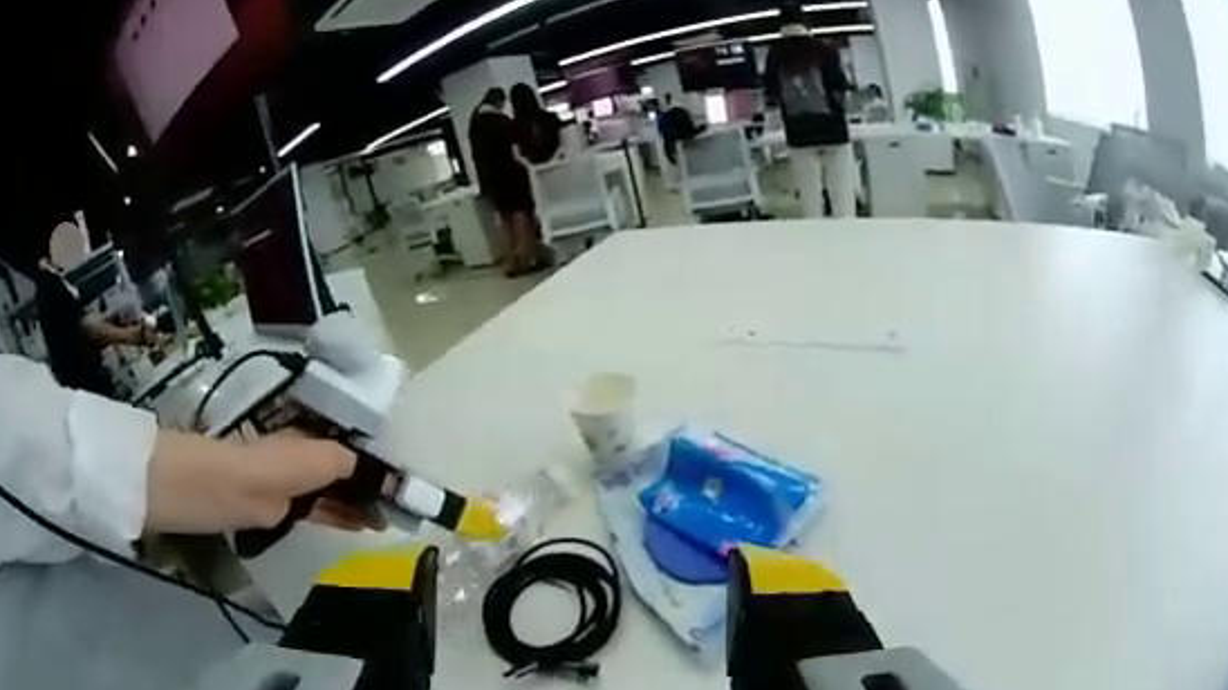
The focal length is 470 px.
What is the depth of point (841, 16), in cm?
407.5
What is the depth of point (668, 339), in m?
0.67
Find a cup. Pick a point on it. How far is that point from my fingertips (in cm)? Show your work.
Where the fingertips would meet: at (614, 537), depth ≈ 12.8 cm
Cup: at (606, 397), depth ≈ 45.1 cm
Forward = object depth - fingertip depth = 45.1 - 12.8 = 32.3 cm
Right of the fingertips ≈ 1.8 cm
Down from the fingertips ≈ -0.5 cm
Total distance = √(forward² + right² + down²) = √(32.3² + 1.8² + (-0.5)²) = 32.4 cm
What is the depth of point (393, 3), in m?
2.61
